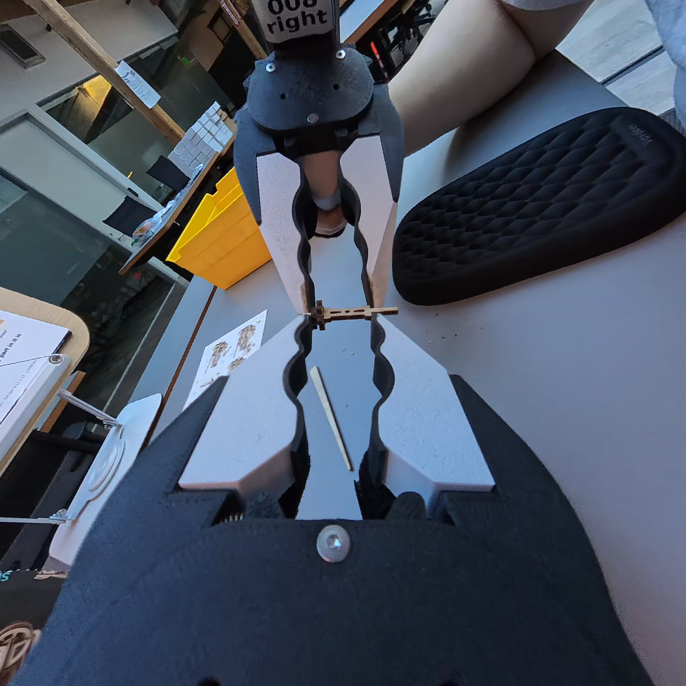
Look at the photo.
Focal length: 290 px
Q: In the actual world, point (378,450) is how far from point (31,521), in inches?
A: Looks like 20.9 in.
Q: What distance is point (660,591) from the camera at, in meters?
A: The depth is 0.101 m.
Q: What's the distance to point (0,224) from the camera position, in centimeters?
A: 320.7 cm.
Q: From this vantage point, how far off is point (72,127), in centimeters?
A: Around 405.5 cm.
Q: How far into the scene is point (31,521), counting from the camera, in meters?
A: I'd say 0.361 m.
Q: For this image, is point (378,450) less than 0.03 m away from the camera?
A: no
